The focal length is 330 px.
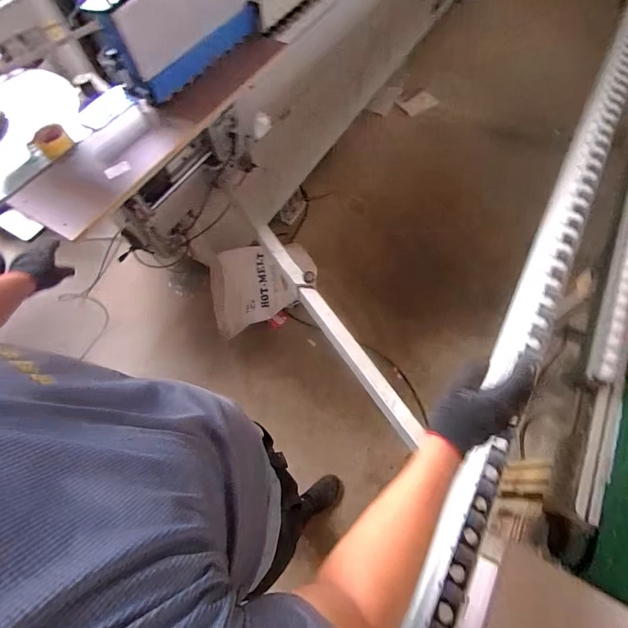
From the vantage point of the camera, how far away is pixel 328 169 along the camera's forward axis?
2.227 meters

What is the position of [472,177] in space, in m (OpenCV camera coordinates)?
(0.924, -0.794, 1.946)

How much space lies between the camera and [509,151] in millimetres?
1906

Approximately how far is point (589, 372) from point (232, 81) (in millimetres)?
1270

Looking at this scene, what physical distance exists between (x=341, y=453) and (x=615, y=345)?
106.0cm

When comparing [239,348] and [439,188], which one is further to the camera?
[439,188]

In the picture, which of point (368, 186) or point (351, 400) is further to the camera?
point (368, 186)

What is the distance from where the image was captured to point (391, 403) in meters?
0.826

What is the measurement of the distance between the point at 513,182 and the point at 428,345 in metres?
0.998

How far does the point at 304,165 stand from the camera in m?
1.817

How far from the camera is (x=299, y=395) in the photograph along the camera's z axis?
1608 millimetres

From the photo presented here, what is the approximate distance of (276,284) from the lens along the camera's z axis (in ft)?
5.148

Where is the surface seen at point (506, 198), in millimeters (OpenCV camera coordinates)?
(1004, -602, 1741)

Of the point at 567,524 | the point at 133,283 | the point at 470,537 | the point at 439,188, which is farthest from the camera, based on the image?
the point at 439,188

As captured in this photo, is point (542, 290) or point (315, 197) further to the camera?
point (315, 197)

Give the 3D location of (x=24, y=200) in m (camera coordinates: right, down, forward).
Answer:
(-0.774, -0.305, 0.894)

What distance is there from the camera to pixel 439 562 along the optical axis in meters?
0.478

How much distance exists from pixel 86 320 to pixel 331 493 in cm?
135.8

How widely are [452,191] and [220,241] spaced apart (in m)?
1.386

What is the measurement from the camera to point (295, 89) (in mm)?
1530

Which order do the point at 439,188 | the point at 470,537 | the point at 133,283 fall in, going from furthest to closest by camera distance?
1. the point at 439,188
2. the point at 133,283
3. the point at 470,537

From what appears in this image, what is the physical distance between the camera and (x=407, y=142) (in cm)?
231.8

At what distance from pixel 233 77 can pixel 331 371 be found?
1240mm
